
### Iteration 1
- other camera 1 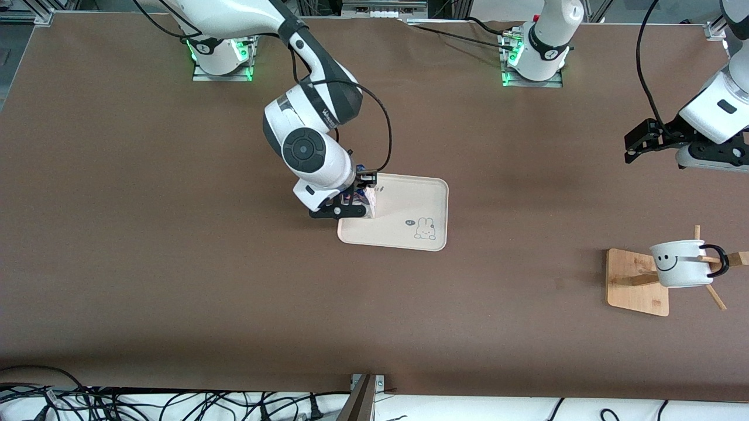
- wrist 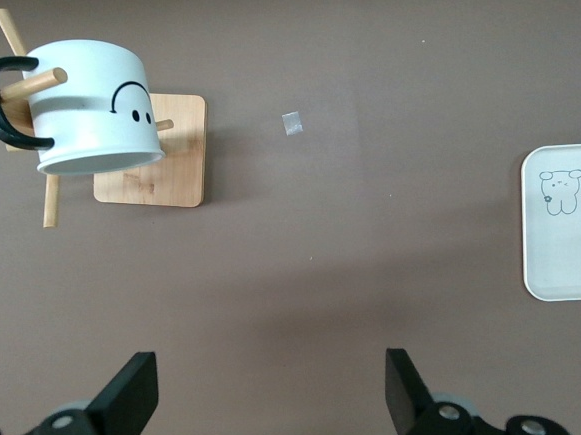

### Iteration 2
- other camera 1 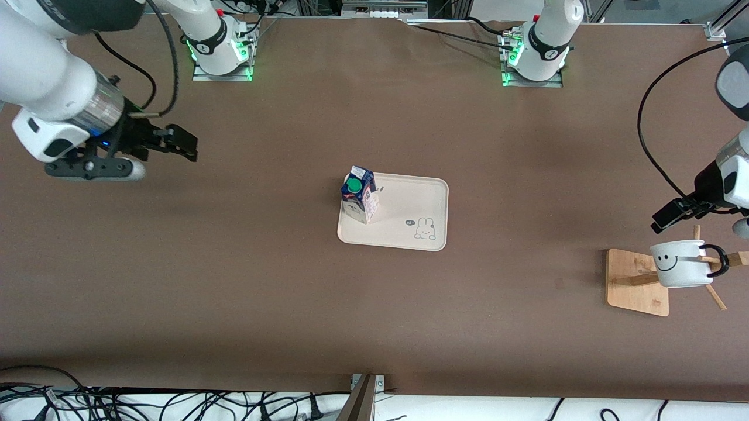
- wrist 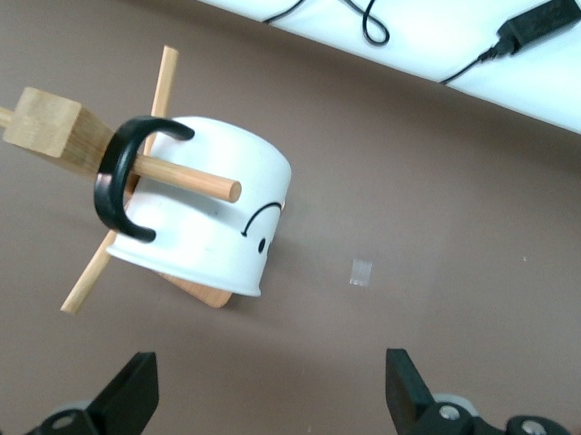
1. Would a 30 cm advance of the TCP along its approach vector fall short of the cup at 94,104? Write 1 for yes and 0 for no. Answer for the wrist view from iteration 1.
0
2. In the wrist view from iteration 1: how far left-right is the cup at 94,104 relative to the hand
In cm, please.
Left by 13.9 cm
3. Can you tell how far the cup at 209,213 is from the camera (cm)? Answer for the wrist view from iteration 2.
About 20.5 cm
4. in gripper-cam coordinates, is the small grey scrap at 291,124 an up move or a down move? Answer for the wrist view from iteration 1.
Up
